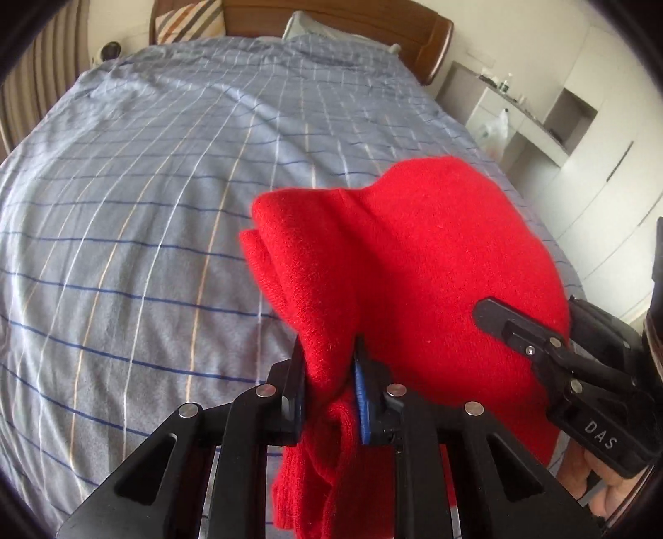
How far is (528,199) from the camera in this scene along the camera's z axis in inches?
71.29

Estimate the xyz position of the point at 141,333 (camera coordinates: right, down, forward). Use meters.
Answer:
(-0.138, 0.043, 0.149)

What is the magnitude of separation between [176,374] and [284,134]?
348 millimetres

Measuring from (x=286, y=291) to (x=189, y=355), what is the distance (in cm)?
10.5

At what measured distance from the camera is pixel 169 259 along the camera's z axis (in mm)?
187

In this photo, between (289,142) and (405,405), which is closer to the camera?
(405,405)

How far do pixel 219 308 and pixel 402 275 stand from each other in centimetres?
13.2

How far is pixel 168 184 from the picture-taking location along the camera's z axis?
234 mm

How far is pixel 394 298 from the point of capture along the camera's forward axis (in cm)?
13.6

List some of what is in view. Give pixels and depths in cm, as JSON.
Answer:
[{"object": "red knit garment", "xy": [414, 265], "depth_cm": 14.2}, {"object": "bed", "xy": [145, 207], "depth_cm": 20.7}]

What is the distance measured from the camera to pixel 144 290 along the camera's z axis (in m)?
0.17

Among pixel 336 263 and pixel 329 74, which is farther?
pixel 329 74

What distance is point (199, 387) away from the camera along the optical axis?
0.14 m

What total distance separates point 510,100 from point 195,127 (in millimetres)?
1774

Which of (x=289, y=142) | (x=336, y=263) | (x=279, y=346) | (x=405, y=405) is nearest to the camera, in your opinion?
(x=405, y=405)

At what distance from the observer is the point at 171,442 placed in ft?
0.17

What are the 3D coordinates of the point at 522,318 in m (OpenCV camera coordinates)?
(0.089, 0.020, 0.092)

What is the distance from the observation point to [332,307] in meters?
0.10
